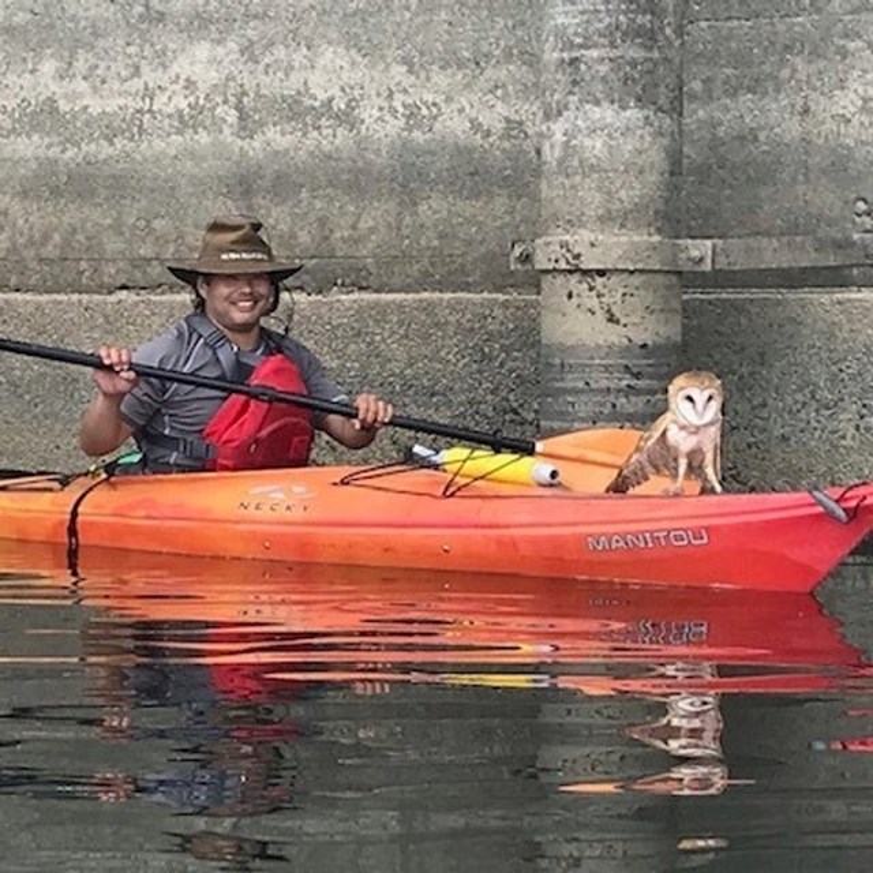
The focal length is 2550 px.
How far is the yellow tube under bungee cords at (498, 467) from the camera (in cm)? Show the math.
Opposite edges: (436, 459), (559, 474)
True size ≈ 38.6 cm
Size in the image = √((559 - 436)² + (474 - 459)²) = 124 px
Distance = focal length · true size / size in the image = 2550 · 38.6 / 124 = 793.8 cm
